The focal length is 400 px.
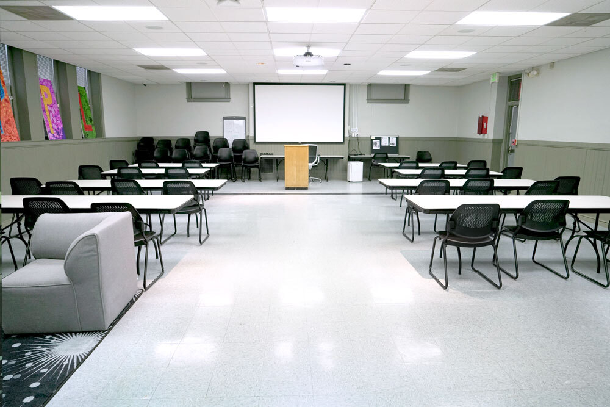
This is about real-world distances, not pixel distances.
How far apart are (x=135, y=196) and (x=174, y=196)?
46 cm

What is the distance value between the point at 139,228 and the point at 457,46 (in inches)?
230

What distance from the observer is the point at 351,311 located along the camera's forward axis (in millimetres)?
3383

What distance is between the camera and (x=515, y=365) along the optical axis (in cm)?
262

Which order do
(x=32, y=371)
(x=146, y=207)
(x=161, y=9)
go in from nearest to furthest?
(x=32, y=371), (x=146, y=207), (x=161, y=9)

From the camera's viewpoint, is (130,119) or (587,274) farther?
(130,119)

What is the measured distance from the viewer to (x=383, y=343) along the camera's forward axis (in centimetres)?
288

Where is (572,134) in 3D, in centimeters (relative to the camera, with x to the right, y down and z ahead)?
(511, -132, 761)

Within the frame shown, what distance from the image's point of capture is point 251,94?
12.0m

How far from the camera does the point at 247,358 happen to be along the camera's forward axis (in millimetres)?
2680

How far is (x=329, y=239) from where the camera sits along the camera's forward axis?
5.55 m

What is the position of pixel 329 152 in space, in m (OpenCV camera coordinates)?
(0.76, -1.56, 12.28)

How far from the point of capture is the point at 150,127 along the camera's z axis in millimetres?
12328

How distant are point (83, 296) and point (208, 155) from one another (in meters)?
9.07

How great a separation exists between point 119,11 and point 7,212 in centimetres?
274

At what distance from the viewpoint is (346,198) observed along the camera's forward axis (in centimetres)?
885

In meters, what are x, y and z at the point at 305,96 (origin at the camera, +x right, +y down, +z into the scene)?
(0.01, -3.23, 11.98)

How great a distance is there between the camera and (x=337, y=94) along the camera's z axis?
11992mm

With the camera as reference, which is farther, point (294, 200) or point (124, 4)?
point (294, 200)

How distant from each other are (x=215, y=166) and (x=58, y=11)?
414 centimetres

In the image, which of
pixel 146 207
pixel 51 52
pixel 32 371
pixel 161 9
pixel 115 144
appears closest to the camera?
pixel 32 371

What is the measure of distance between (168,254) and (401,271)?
2.78 meters
